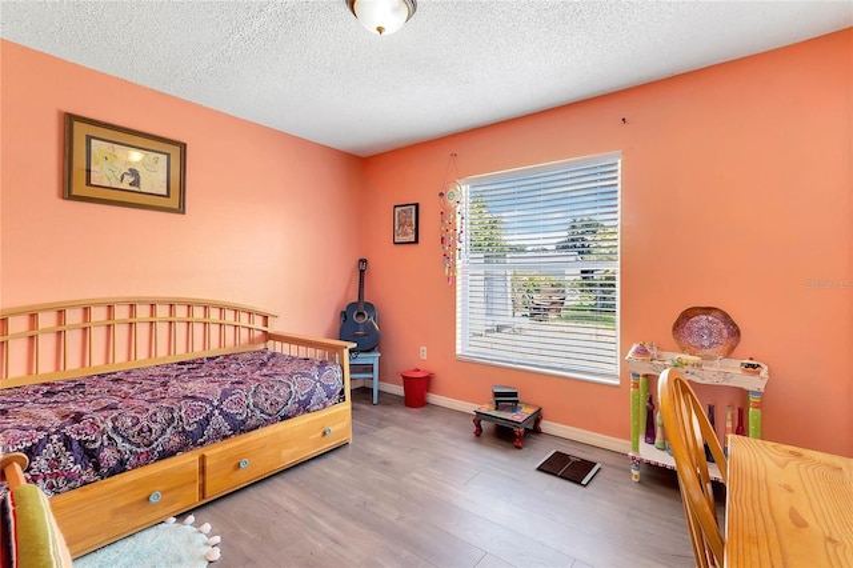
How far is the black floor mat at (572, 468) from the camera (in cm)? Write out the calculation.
Endpoints: (544, 458), (595, 476)
True size ~ 31.4 cm
Size in pixels = sqrt((595 - 544)**2 + (476 - 458)**2) = 54 px
Focal length ~ 390 px
Distance from the camera = focal length * true size / size in pixels = 390 * 31.4 / 54 = 226.8 cm
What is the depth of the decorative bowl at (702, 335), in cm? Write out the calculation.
Endpoints: (671, 331), (740, 331)
True size ~ 39.0 cm
Size in pixels = 740 - 671 = 69 px
Distance from the camera = focal length * true size / size in pixels = 390 * 39.0 / 69 = 220.4 cm
